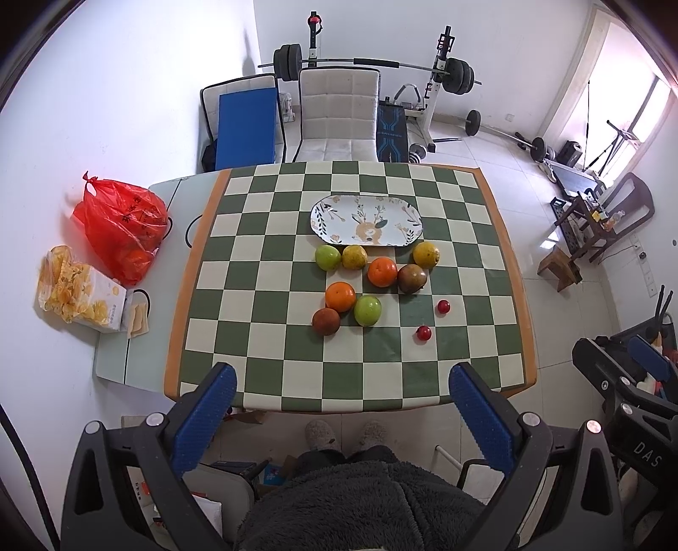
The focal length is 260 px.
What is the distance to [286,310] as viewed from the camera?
538 millimetres

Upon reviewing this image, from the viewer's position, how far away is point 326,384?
48.0 centimetres

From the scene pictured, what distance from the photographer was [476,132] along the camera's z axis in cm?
193.2

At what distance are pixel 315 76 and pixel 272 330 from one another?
1.156 m

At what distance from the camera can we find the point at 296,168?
0.714 metres

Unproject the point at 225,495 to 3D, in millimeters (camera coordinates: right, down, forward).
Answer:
(-375, 670, 574)

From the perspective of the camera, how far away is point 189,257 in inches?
23.10

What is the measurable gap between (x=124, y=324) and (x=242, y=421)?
0.755 meters

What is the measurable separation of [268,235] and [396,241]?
0.311m

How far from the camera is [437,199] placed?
0.677m

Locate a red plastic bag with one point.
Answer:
[120, 224]

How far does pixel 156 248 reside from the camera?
581 millimetres

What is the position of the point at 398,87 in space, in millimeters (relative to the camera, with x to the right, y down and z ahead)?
(505, -1781, 1771)

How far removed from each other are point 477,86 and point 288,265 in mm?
2580

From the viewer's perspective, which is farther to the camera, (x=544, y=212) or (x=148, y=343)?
(x=544, y=212)

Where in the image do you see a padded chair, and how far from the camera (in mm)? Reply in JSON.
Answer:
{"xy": [339, 114], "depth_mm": 1109}

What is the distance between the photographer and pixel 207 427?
8.3 centimetres

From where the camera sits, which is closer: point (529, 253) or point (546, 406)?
point (546, 406)

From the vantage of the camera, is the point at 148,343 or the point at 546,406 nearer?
the point at 148,343

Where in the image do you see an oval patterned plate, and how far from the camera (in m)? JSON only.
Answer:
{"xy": [366, 221], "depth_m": 0.628}
